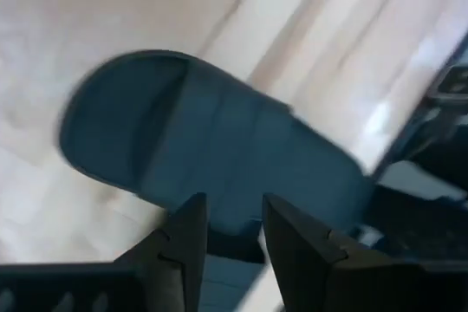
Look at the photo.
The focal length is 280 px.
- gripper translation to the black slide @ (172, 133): left: 1.3 inches, up: 0.6 inches and forward: 2.1 inches
